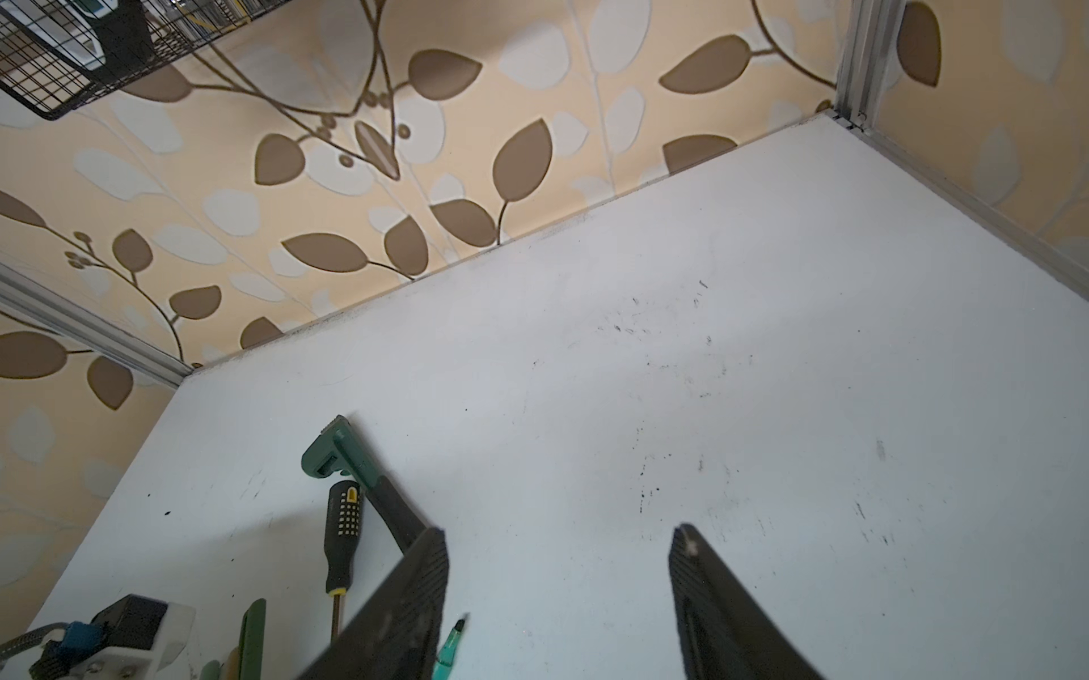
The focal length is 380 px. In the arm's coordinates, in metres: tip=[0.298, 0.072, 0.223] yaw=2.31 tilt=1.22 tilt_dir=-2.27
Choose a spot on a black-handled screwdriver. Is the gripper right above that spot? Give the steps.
Black-handled screwdriver: at (346, 499)
Going straight down, the gripper lands at: (671, 637)
Offset right in the image ≈ -0.284 m
Offset up in the image ≈ 0.107 m
Image right, in the arm's axes = (cos(yaw), sin(yaw)) = (cos(2.31), sin(2.31)) = (-0.674, 0.739)
Image up, in the arm's axes = (-sin(yaw), cos(yaw)) = (-0.739, -0.674)
Move = offset right · image right + offset up · image up = -0.284 · (-0.674, 0.739) + 0.107 · (-0.739, -0.674) = (0.112, -0.282) m
Target = tip + move = (0.298, 0.072) + (0.112, -0.282) = (0.410, -0.210) m
Length of the move = √(0.112² + (-0.282)²) = 0.303 m
Lined up (within 0.02 m)? 0.303 ≥ 0.02, so no
